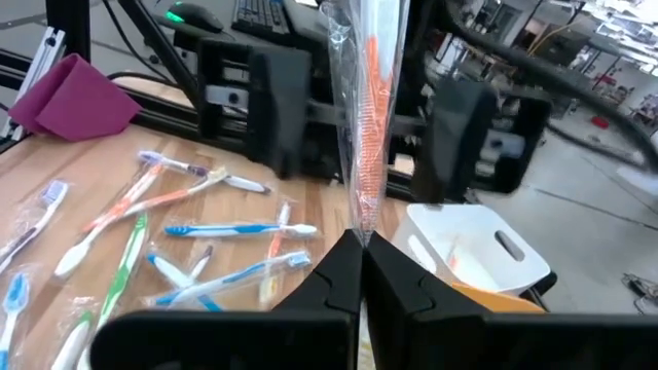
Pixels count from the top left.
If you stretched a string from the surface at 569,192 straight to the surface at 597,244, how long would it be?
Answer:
roughly 819 mm
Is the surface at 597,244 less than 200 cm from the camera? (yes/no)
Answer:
no
